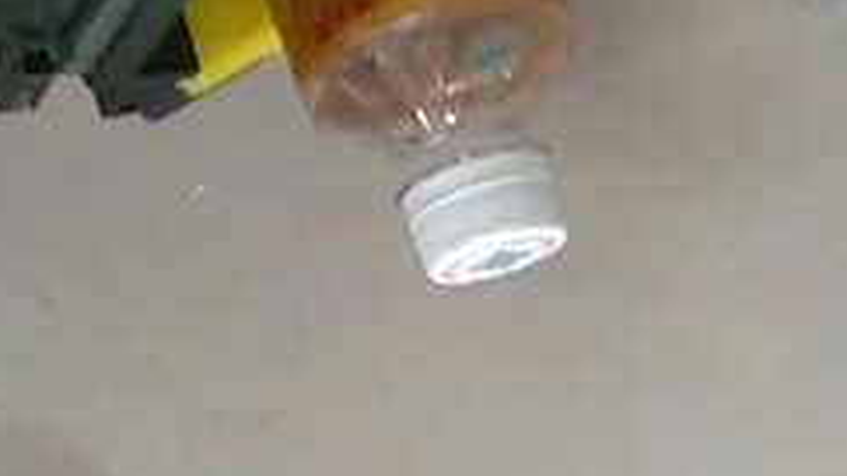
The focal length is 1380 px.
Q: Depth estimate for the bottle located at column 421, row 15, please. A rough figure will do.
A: 26 cm
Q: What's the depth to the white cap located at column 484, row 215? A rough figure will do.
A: 27 cm
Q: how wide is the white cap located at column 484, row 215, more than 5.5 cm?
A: no
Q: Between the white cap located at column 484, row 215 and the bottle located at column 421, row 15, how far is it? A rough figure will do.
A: 4 cm
